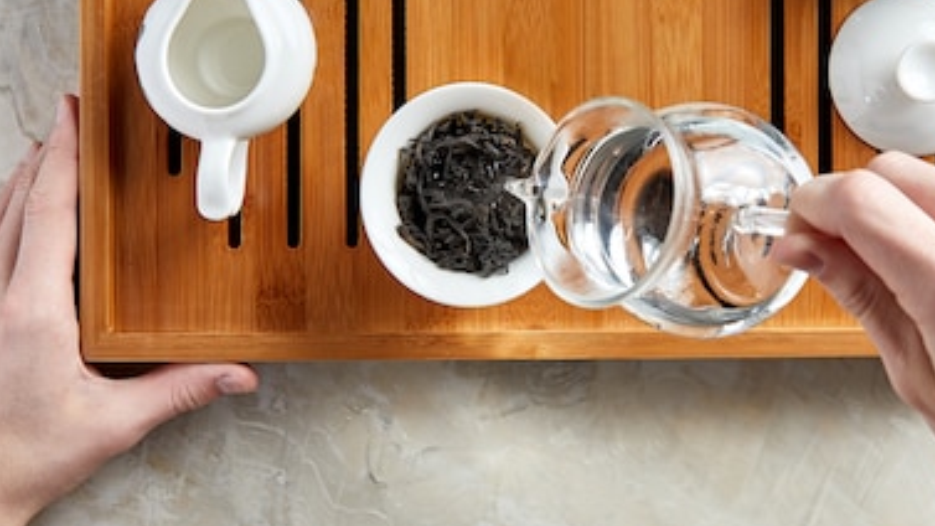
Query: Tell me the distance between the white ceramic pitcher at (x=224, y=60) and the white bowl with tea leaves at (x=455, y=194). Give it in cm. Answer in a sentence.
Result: Measured point to point, the white ceramic pitcher at (x=224, y=60) and the white bowl with tea leaves at (x=455, y=194) are 10.8cm apart.
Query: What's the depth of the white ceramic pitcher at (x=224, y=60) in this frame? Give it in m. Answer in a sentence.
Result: From the lens, the white ceramic pitcher at (x=224, y=60) is about 0.712m away.
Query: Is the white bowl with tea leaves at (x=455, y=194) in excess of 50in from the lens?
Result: No.
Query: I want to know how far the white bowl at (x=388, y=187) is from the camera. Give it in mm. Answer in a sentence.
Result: Relative to the camera, the white bowl at (x=388, y=187) sits at a depth of 707mm.
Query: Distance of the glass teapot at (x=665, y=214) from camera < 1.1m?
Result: Yes.
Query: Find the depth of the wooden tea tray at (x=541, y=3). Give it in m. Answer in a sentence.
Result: The distance between the lens and the wooden tea tray at (x=541, y=3) is 0.730m.
